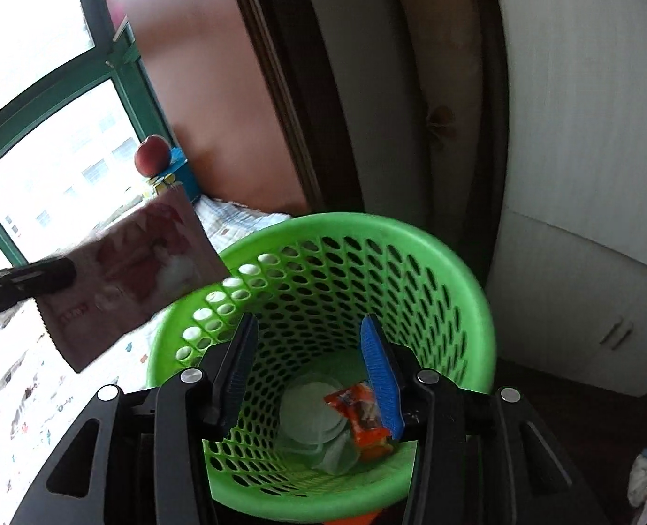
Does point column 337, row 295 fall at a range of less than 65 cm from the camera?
Yes.
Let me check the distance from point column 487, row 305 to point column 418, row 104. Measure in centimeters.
About 43.7 cm.
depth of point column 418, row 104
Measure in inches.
About 18.3 in.
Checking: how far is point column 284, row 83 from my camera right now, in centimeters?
About 24.7 cm.
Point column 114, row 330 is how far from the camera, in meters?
About 0.135 m.
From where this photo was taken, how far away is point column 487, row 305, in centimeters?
About 17.9 cm.
